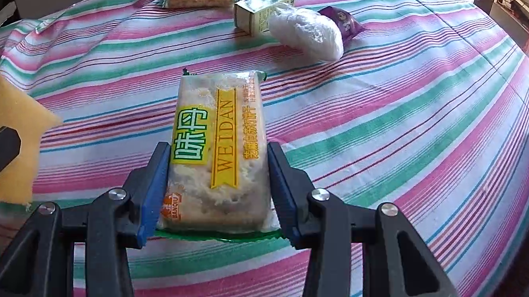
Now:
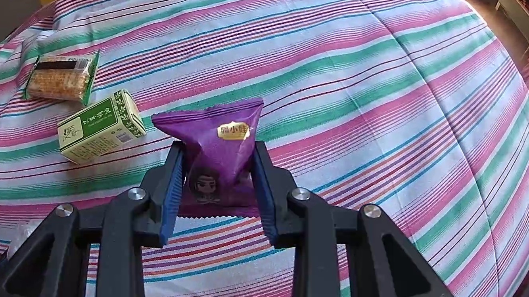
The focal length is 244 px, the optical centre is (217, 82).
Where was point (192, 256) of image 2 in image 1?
[358, 63]
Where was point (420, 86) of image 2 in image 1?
[431, 14]
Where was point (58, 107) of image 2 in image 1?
[202, 11]
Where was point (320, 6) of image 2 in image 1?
out of view
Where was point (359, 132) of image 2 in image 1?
[408, 22]
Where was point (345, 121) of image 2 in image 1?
[399, 18]
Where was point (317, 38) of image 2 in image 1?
out of view
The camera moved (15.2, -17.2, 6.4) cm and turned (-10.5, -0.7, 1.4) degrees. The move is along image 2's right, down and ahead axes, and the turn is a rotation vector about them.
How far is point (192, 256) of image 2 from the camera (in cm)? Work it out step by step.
In image 1: (358, 63)
Lens distortion: too large to triangulate
Estimated depth: about 13.1 cm
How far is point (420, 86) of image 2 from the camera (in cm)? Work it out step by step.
In image 1: (431, 14)
Lens distortion: too large to triangulate
Estimated depth: about 17.8 cm
